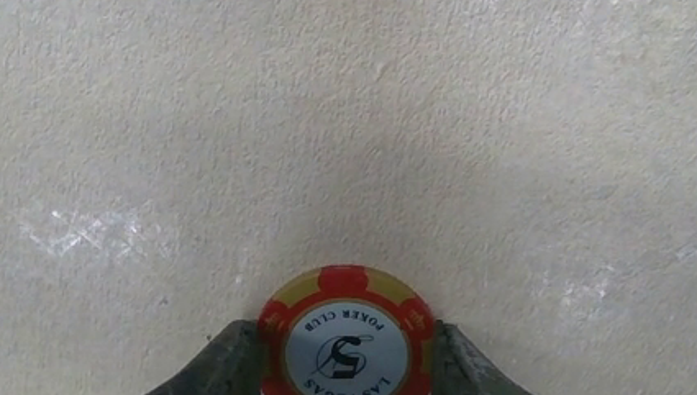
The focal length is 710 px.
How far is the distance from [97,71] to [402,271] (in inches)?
2.82

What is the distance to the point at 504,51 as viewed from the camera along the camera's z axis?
0.13 m

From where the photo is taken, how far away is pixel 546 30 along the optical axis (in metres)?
0.13

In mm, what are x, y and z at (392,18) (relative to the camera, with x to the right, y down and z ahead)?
(8, -33, 133)

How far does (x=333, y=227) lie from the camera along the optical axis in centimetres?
14.5

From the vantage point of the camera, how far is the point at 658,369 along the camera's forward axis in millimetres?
152

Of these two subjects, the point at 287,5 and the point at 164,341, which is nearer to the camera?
the point at 287,5

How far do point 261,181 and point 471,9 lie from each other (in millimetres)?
52

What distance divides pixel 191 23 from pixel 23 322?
74 mm

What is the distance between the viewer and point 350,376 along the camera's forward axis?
15.0 centimetres

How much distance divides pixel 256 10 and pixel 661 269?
96 millimetres

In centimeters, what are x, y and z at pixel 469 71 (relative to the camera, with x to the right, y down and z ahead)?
(2.3, -2.4, 13.5)

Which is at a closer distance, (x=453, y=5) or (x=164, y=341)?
(x=453, y=5)

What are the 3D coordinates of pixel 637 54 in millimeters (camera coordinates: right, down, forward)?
(54, -27, 133)

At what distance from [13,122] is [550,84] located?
0.10m

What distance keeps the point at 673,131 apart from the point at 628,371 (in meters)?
0.05

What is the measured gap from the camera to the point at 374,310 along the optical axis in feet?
0.48

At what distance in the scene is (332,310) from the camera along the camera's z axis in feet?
0.48

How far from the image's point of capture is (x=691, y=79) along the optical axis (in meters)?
0.14

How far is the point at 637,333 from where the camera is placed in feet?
0.49
